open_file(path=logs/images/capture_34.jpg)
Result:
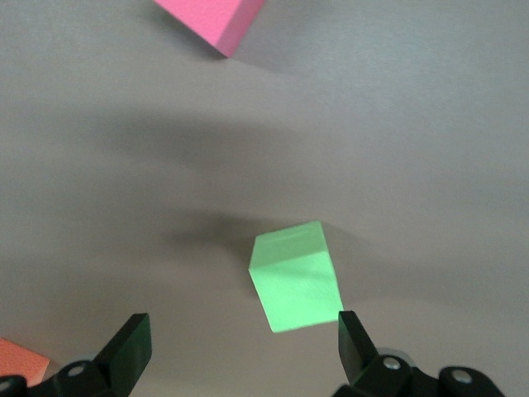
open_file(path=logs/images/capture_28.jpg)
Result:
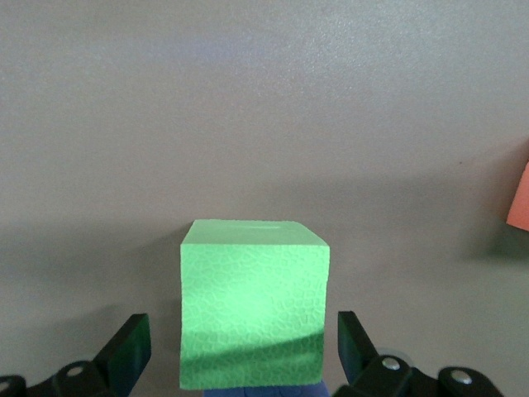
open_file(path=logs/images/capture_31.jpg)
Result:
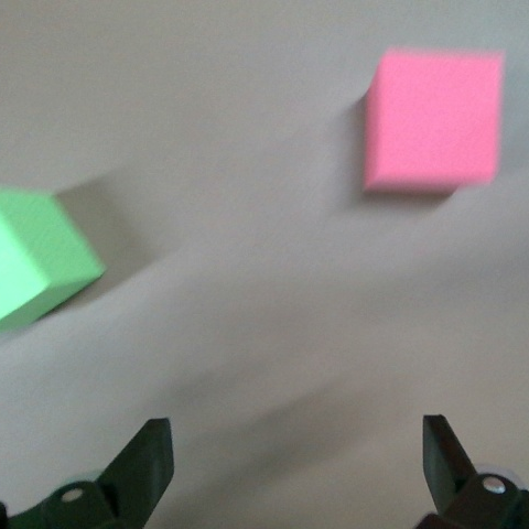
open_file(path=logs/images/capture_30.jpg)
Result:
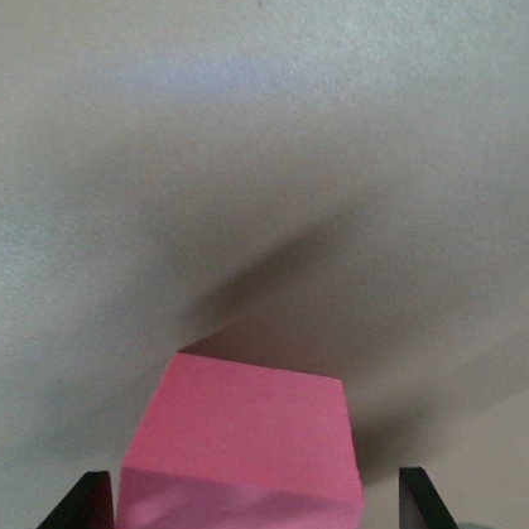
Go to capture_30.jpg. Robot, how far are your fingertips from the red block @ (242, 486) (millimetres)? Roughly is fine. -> 52 mm
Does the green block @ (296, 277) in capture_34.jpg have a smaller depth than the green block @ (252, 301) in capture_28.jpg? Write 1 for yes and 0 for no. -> 0
